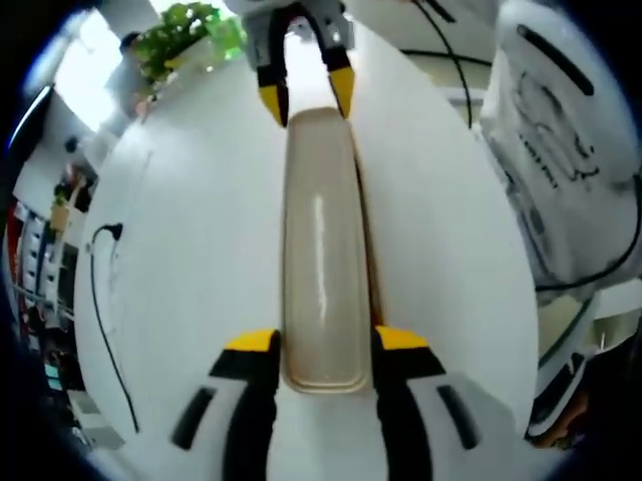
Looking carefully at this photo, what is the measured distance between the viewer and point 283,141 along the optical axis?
8.83 inches

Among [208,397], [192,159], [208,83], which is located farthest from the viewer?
[208,83]

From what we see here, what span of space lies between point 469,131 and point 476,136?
1.0 centimetres

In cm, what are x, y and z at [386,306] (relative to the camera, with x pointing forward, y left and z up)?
(14.6, -4.4, -5.0)

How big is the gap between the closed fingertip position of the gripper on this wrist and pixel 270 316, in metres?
0.059

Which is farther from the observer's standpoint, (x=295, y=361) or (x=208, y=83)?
(x=208, y=83)

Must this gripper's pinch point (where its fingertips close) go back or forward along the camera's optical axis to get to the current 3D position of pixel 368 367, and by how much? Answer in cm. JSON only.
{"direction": "back", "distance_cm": 2.2}

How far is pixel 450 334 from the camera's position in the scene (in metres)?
0.128

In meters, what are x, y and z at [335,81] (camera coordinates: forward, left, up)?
(0.139, -0.007, 0.131)

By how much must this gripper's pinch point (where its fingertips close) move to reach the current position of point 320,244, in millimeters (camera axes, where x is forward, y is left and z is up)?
(6, 2, 47)

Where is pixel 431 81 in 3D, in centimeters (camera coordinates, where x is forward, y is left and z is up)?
(22.5, -16.1, 24.2)

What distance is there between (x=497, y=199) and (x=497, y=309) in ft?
0.339

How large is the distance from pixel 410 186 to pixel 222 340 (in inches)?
8.78

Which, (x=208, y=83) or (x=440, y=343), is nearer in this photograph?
(x=440, y=343)

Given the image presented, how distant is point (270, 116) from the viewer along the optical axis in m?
0.250

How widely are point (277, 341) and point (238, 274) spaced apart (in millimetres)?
98

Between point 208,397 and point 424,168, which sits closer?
point 208,397

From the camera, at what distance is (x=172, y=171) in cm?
26.6

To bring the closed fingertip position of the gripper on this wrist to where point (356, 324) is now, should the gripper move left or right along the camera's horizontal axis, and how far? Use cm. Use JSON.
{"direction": "right", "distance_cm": 1.9}

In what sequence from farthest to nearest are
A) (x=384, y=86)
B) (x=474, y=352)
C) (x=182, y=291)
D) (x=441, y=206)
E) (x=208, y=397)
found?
(x=384, y=86)
(x=182, y=291)
(x=441, y=206)
(x=474, y=352)
(x=208, y=397)

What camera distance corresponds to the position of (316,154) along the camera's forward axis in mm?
154

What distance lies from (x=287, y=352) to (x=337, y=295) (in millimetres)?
47

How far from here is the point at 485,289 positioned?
132 mm

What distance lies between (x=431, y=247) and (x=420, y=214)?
29mm

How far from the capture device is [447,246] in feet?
0.494

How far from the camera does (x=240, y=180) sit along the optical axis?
0.217 meters

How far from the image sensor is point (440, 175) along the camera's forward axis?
17.2 cm
